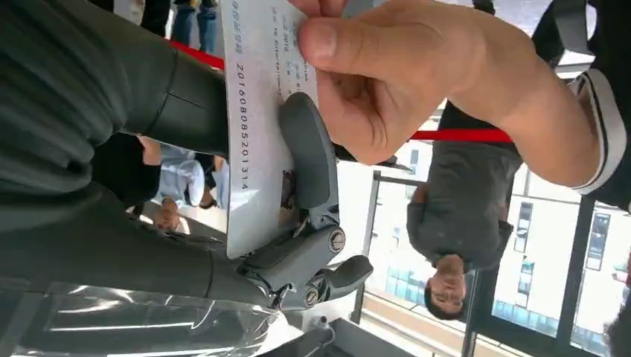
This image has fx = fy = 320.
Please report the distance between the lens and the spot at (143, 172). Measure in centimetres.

175.5

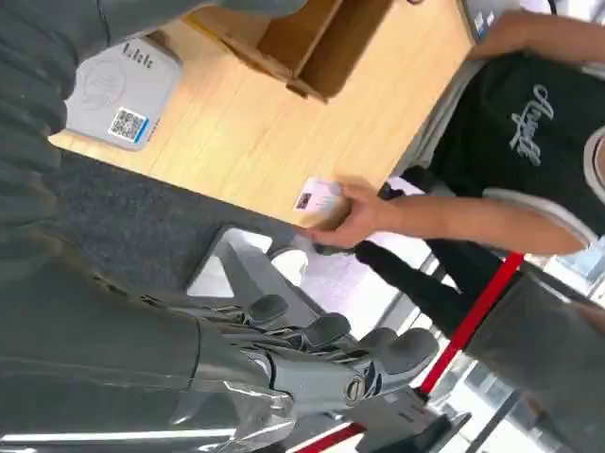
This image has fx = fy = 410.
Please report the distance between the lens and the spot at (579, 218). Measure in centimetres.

81.4

